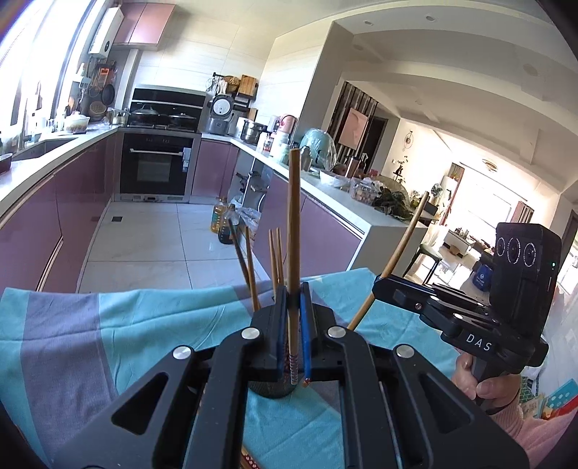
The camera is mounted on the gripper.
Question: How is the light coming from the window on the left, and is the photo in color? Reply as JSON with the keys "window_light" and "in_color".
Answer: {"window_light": "bright", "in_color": true}

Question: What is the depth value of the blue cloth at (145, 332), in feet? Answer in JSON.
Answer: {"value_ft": 0.8}

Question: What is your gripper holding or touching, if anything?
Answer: A thin wooden stick

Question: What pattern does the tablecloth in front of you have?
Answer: It has wide blocks of turquoise and a darker grey-blue.

